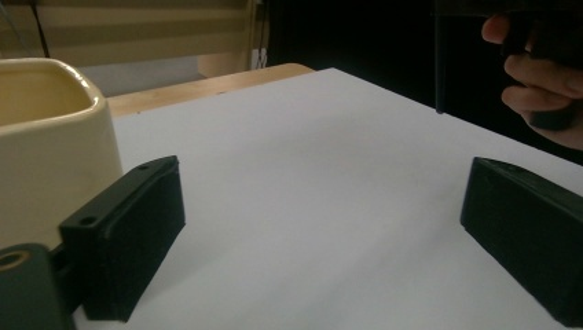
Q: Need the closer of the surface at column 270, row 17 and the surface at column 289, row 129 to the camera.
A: The surface at column 289, row 129
